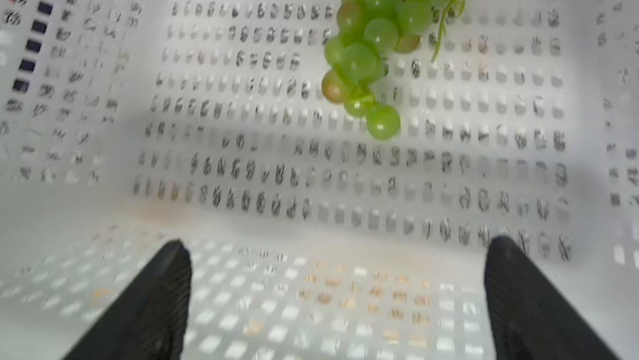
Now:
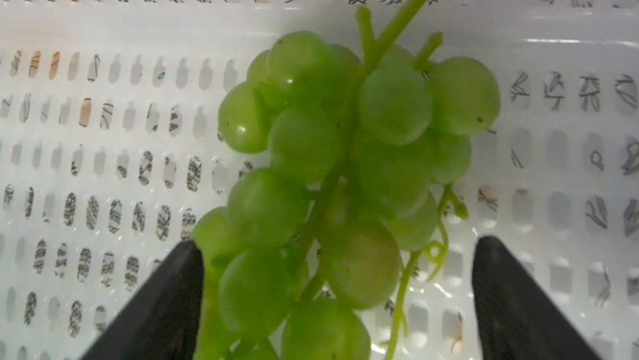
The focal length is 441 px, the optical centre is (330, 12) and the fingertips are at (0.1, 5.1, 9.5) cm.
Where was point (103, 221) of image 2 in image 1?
[280, 15]
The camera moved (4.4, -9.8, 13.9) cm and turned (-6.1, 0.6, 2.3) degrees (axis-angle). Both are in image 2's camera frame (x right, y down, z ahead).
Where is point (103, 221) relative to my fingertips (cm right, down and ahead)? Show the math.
In image 1: (280, 15)
Lens distortion: small
Without the rotation = (280, 15) rotated by (6.1, -0.6, -2.3) degrees = (274, -30)
Disparity in y = -30 - 221 = -251 px
Pixels from centre = -30 - 12 = -42 px
Depth = (focal length * move down - pixels from centre * move ahead) / disparity = (441 * (-9.8) - (-42) * 13.9) / (-251) = (-4321.8 - (-583.8)) / (-251) = -3738 / (-251) = 14.9 cm
Right of the camera ≈ -7.7 cm
Down from the camera ≈ 6.6 cm
Offset = (right, down, depth) - fingertips = (-7.7, 6.6, 14.9) - (0.1, 5.1, 9.5) = (-7.8, 1.5, 5.4) cm
Is that point where the fingertips would close? no
